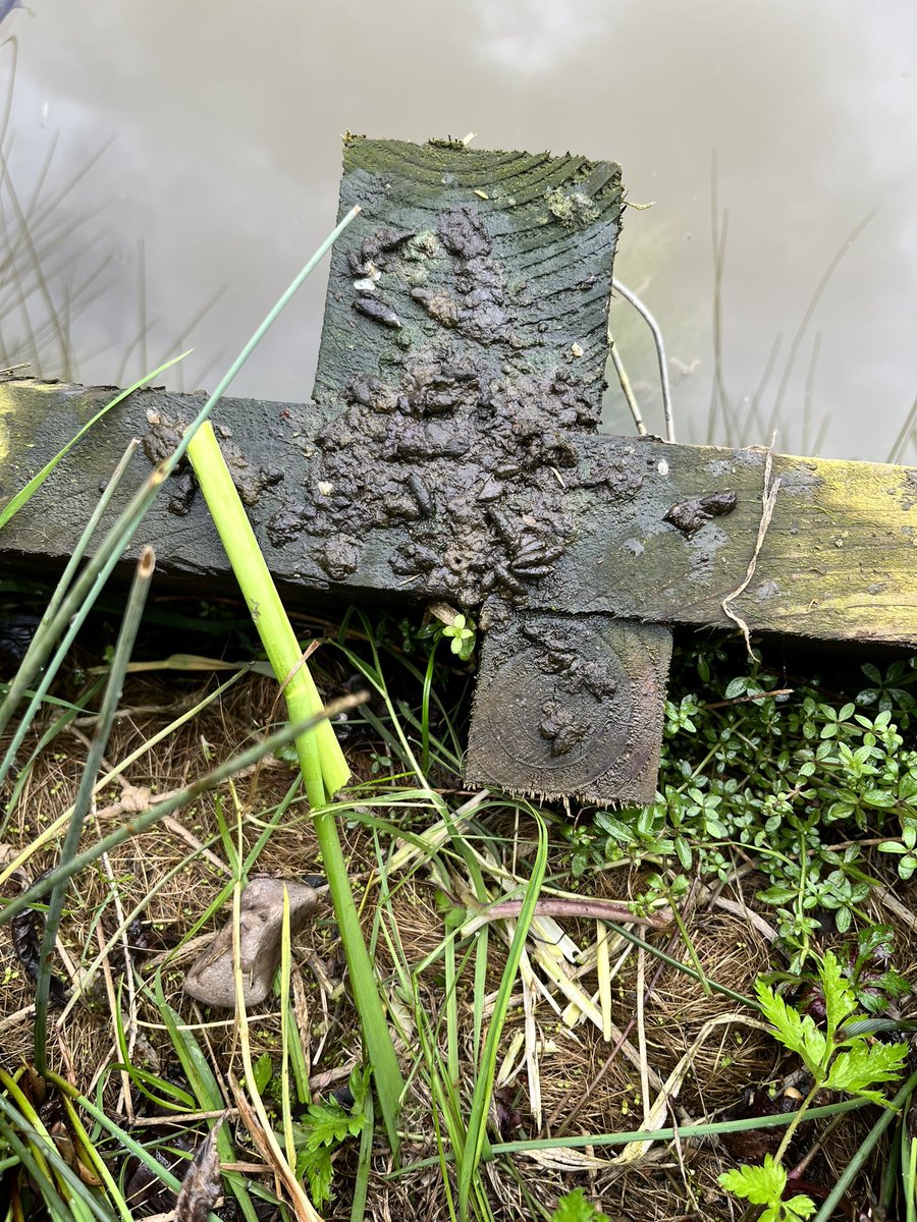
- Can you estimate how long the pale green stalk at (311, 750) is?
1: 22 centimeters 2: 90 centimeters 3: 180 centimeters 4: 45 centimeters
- 1
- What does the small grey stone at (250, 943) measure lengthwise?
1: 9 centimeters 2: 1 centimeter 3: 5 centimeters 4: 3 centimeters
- 3
